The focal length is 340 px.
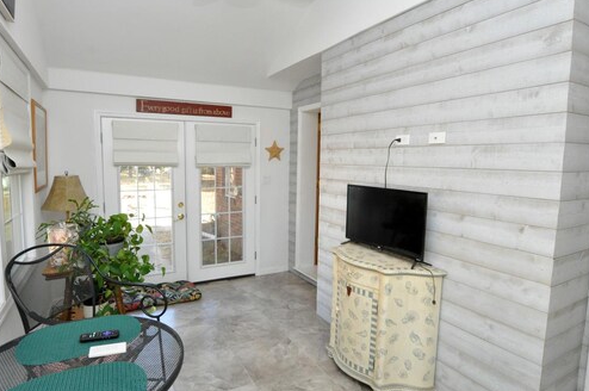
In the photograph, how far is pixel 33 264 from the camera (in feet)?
6.13

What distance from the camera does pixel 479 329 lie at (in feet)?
6.64

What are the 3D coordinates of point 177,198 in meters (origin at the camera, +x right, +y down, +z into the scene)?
(-1.46, 0.04, 4.04)

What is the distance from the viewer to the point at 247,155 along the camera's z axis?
14.3ft

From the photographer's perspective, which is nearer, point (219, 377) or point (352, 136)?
point (219, 377)

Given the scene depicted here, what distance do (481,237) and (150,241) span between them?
11.3 ft

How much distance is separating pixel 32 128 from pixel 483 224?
3.35 m

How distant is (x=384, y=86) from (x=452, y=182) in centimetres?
91

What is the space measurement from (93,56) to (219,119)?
1.51 metres

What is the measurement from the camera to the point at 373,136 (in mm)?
2670

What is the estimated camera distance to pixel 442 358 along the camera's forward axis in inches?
87.9

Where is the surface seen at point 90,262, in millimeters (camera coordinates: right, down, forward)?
(-1311, 430, 2058)

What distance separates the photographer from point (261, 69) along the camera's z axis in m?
4.01

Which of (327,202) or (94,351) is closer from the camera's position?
(94,351)

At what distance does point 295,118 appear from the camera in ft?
15.0

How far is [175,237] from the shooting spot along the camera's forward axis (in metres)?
4.07

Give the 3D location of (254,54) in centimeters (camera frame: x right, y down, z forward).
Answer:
(-46, -161, 376)

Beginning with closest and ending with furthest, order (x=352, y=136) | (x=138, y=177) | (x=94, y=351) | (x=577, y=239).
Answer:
(x=94, y=351), (x=577, y=239), (x=352, y=136), (x=138, y=177)

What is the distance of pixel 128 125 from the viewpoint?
3660mm

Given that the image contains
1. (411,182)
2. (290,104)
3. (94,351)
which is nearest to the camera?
(94,351)

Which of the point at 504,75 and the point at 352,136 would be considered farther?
the point at 352,136

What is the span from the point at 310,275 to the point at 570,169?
3081 mm

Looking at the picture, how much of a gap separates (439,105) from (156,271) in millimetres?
3482
